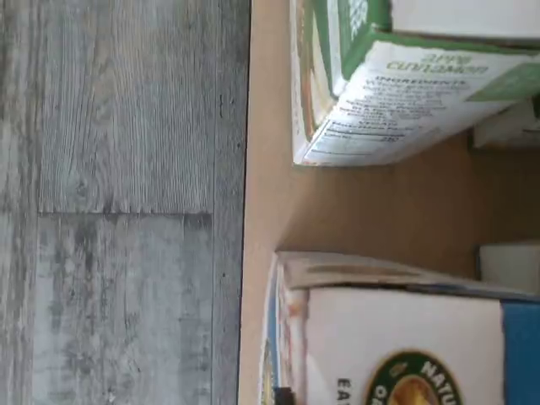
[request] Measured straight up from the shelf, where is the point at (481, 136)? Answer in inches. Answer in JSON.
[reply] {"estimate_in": 0.7}
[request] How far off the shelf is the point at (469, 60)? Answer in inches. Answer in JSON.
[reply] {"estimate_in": 7.5}
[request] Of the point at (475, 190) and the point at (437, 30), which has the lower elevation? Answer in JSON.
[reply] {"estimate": "point at (475, 190)"}
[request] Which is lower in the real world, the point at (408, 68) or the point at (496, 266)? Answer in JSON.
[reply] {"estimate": "point at (496, 266)"}
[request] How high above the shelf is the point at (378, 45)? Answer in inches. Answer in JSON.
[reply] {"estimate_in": 7.8}
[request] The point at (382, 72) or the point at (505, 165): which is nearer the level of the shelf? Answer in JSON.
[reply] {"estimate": "point at (505, 165)"}
